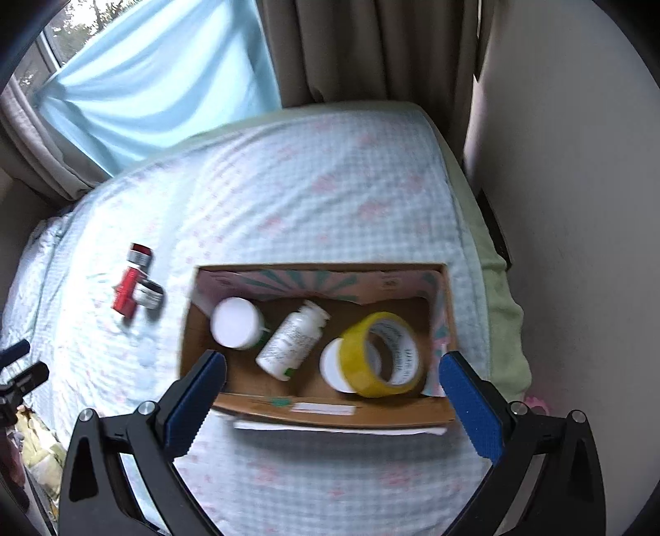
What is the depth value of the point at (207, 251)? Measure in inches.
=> 17.2 inches
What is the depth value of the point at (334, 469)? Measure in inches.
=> 10.5 inches
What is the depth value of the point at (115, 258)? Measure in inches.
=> 19.2 inches
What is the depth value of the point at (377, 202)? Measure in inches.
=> 16.3 inches
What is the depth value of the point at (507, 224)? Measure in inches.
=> 19.9 inches
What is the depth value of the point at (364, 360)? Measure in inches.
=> 9.6 inches
